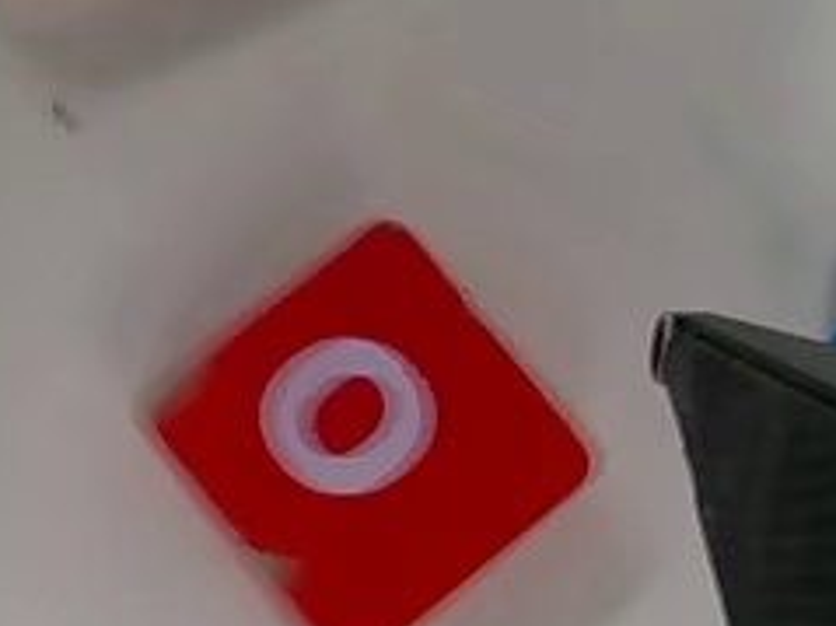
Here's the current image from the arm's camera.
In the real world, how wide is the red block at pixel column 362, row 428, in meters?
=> Around 0.034 m.
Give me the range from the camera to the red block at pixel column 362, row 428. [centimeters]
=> Around 14.5 cm.
